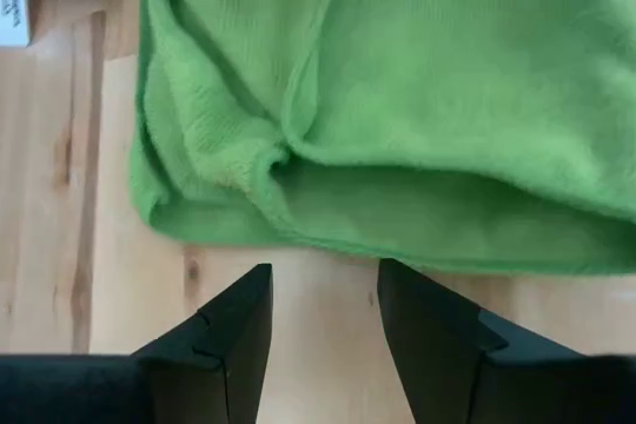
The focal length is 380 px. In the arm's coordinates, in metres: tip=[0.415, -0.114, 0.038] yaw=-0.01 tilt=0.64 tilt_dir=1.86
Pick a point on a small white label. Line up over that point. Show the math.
Small white label: pixel (8, 19)
Spot straight below the gripper: (344, 293)
Error right in the image ≈ -0.179 m
Error up in the image ≈ 0.151 m
Image right, in the arm's axes = (cos(yaw), sin(yaw)) = (cos(-0.01), sin(-0.01)) = (1.000, -0.010)
Image up, in the arm's axes = (-sin(yaw), cos(yaw)) = (0.010, 1.000)
Move = error right × image right + error up × image up = -0.179 × (1.000, -0.010) + 0.151 × (0.010, 1.000) = (-0.177, 0.153) m
New position = tip + move = (0.415, -0.114) + (-0.177, 0.153) = (0.238, 0.039) m
Distance to move = √((-0.177)² + 0.153²) = 0.234 m
Lined up before moving (within 0.02 m)? 0.234 ≥ 0.02, so no
